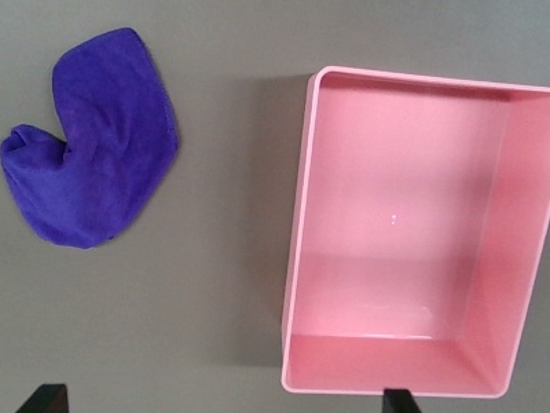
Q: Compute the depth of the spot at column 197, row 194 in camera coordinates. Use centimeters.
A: That's 57.5 centimeters.
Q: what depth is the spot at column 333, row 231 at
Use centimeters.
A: Roughly 59.7 centimeters from the viewpoint.
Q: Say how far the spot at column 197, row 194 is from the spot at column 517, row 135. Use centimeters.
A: Best guess: 34.5 centimeters.
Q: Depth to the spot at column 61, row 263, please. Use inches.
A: Around 23.0 inches.
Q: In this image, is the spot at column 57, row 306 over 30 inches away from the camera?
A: nope
